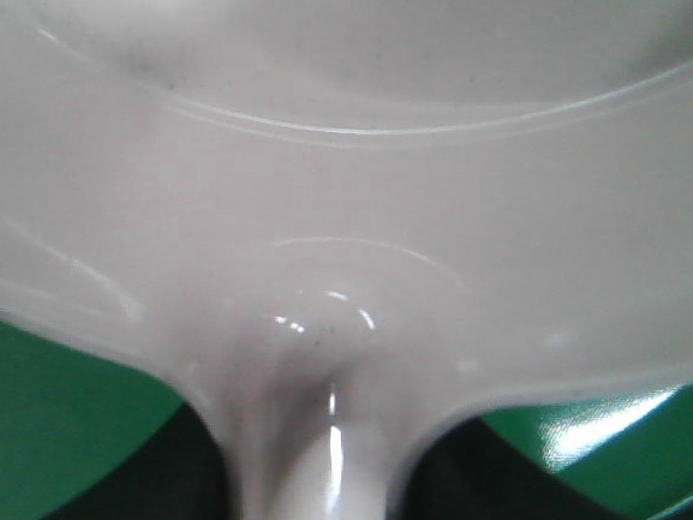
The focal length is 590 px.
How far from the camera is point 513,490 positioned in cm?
7.2

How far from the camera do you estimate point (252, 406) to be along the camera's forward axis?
0.309ft

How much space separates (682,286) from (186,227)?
87mm

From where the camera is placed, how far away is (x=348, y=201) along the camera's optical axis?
11.3 cm

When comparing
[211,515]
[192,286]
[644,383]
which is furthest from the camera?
[644,383]

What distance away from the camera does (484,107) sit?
0.11 meters

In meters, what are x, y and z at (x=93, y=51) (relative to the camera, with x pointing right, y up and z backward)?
(-0.048, 0.039, -0.109)

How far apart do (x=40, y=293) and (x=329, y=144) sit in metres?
0.07

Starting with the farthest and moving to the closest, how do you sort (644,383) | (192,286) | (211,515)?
(644,383), (192,286), (211,515)

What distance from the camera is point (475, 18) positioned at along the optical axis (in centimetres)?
10.6

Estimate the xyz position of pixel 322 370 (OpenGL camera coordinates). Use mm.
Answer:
(-4, -18, -97)

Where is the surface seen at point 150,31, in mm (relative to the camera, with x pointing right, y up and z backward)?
(-37, 43, -108)

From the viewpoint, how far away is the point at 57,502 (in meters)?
0.21

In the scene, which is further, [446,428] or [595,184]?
[595,184]

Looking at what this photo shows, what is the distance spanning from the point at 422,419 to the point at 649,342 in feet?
0.16

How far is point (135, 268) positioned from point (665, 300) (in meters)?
0.09

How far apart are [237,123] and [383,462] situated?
0.224 feet

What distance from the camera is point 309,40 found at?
0.357 ft

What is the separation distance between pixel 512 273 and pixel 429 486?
0.142 feet

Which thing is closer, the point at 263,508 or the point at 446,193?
the point at 263,508

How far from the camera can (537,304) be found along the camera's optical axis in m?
0.11

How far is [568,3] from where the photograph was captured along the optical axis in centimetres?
10.5
